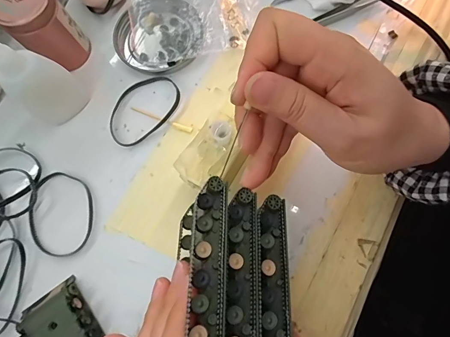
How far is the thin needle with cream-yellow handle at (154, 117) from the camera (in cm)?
28.7
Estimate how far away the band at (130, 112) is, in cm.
29.0
